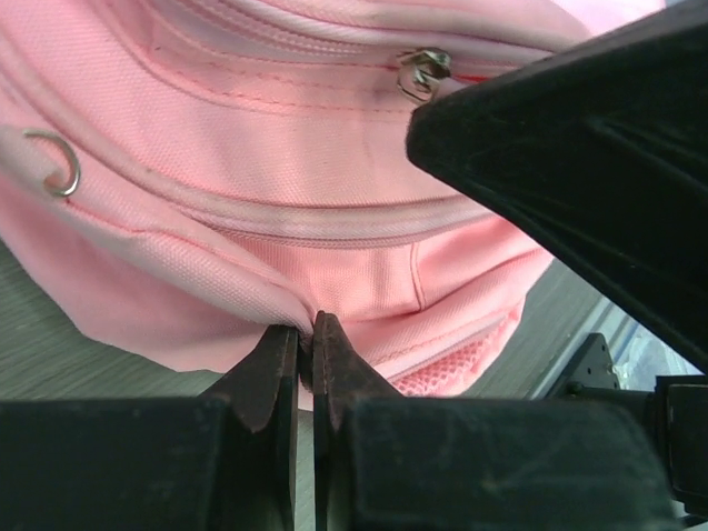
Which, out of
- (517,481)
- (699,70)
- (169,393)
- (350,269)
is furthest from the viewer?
(169,393)

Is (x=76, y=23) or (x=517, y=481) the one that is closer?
(x=517, y=481)

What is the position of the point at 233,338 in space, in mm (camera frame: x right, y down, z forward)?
(-35, 21, 137)

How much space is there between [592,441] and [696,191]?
6.8 cm

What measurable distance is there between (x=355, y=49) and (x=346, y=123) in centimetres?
2.2

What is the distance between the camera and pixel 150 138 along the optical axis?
11.4 cm

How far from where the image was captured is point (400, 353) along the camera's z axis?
15.9 cm

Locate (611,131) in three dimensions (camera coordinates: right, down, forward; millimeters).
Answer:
(44, -23, 86)

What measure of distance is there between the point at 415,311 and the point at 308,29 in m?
0.095

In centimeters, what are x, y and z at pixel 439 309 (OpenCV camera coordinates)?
(2.8, 1.5, 16.3)

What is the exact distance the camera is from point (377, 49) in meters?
0.110

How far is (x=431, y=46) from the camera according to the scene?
0.110 metres

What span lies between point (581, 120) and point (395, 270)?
0.076 meters

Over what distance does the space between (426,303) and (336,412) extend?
9.4 centimetres

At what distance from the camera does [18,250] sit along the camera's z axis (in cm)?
13.4

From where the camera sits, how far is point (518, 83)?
0.297ft

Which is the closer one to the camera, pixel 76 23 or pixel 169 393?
pixel 76 23

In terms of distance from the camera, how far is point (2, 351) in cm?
15.4

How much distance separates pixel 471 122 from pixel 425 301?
0.077 m

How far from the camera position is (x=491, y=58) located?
11.5cm

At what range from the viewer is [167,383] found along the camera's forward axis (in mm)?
192

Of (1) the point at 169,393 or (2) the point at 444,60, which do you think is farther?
(1) the point at 169,393

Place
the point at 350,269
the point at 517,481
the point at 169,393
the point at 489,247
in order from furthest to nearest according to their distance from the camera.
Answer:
the point at 169,393 > the point at 489,247 > the point at 350,269 > the point at 517,481
